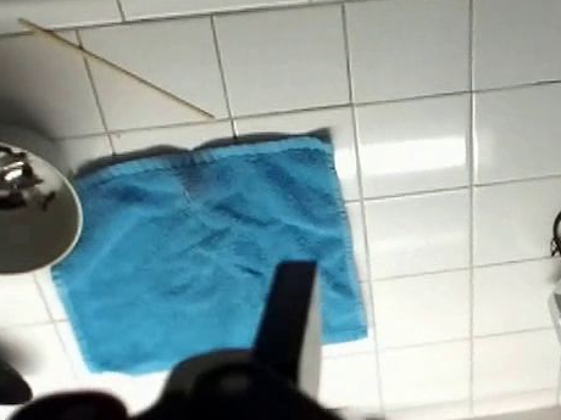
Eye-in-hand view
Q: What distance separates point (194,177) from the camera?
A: 85.1 cm
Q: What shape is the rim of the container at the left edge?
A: Round
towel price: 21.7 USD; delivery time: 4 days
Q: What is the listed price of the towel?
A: 21.7 USD
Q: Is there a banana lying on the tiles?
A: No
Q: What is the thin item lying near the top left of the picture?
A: A thin wooden stick
